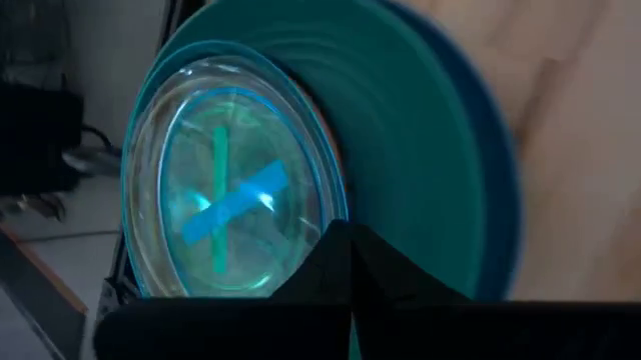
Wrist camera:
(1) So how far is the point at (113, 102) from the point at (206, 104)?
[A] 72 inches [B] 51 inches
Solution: A
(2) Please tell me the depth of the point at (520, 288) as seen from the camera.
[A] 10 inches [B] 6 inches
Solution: B
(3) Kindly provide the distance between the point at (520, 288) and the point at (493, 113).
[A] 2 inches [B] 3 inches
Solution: B
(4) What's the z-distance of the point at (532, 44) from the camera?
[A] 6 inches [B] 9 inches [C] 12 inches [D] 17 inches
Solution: A
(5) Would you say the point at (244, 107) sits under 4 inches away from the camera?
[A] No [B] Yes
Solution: A
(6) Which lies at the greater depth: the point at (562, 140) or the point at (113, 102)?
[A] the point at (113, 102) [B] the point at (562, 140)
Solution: A
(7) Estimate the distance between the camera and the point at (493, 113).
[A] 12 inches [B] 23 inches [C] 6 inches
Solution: C
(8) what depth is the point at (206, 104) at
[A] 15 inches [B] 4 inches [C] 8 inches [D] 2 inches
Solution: C
